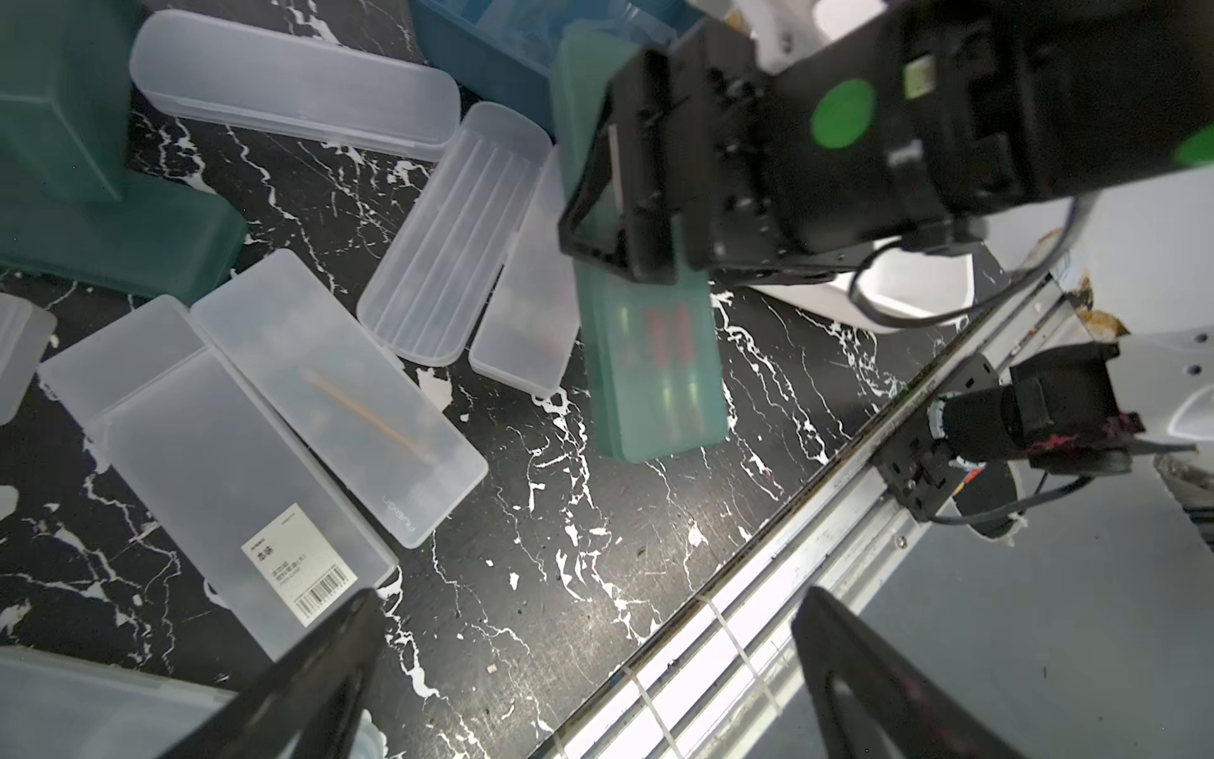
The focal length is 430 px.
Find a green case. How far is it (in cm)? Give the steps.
Location: (158, 243)
Edge pixels: (108, 288), (132, 171)
Size in pixels = √((132 − 108)² + (288 − 171)²) = 119 px
True size ≈ 7.3 cm
Distance = focal length × true size / size in pixels = 430 × 7.3 / 119 = 26.4 cm
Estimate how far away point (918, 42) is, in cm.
9.9
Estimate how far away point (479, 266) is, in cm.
32.9
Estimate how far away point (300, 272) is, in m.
0.281
